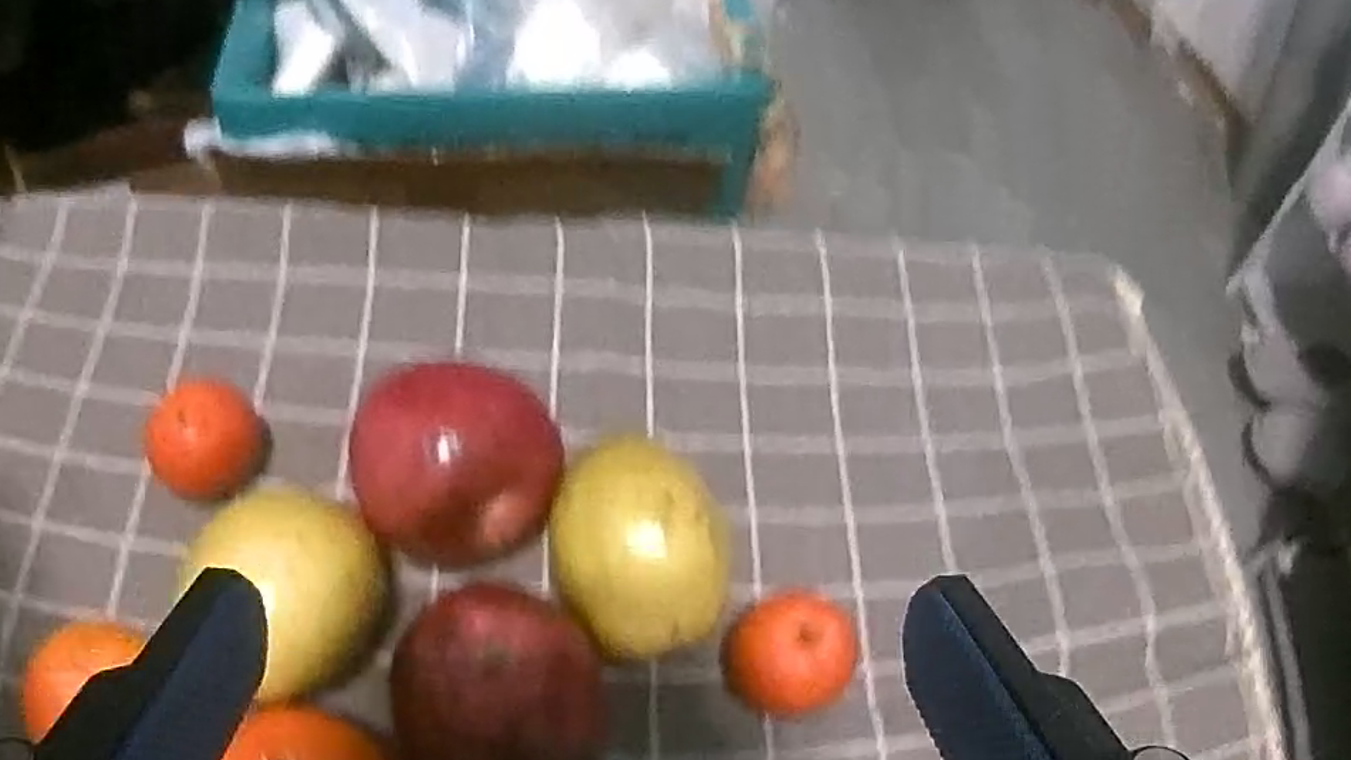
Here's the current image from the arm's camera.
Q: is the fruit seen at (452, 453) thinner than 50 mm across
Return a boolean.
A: false
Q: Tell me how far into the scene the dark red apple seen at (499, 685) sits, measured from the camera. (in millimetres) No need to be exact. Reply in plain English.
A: The dark red apple seen at (499, 685) sits about 241 mm away.
